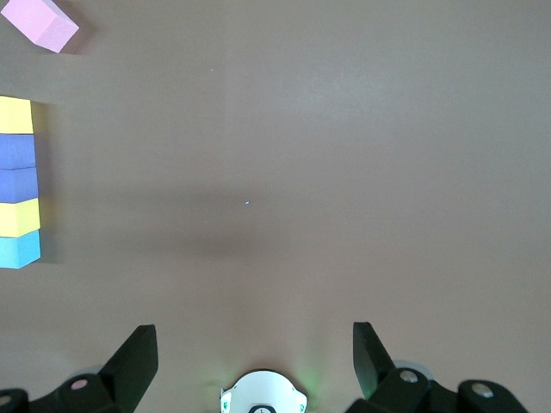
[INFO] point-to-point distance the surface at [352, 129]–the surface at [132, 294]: 54.9cm
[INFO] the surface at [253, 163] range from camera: 62.3cm
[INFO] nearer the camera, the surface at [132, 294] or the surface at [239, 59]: The surface at [239, 59]
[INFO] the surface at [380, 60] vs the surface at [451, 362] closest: The surface at [380, 60]
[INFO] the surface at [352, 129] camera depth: 60.9cm
